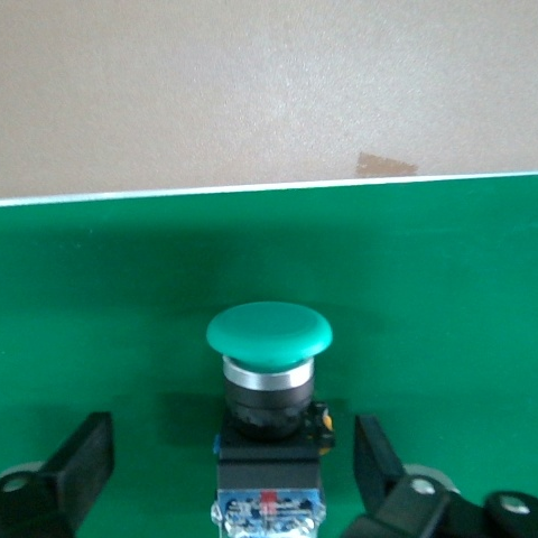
### wondering how long the green-capped button is
Reply in plain English.
The overall length of the green-capped button works out to 4.0 centimeters.

### Tell me the distance between the camera and the green-capped button. Reply in plain English.
The distance from the camera to the green-capped button is 13.6 centimeters.

### Straight-line distance, the green-capped button at (x=269, y=336) to the green tray at (x=469, y=296)? Reply in plain English.
Between the green-capped button at (x=269, y=336) and the green tray at (x=469, y=296), the distance is 7.1 centimeters.

